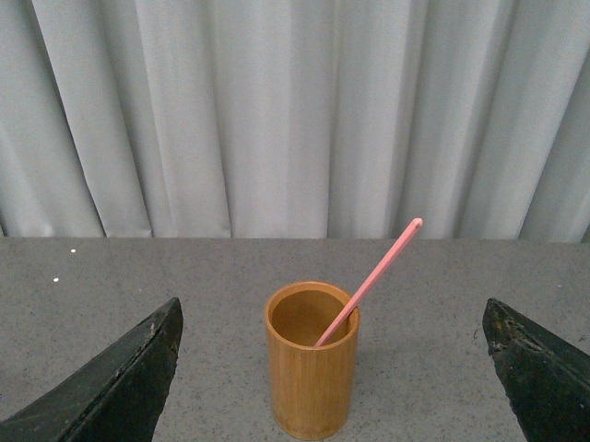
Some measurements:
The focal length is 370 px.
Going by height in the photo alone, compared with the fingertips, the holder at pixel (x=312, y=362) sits lower.
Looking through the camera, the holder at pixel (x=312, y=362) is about 0.283 m away.
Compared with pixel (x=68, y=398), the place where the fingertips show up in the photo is higher.
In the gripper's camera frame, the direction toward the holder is down.
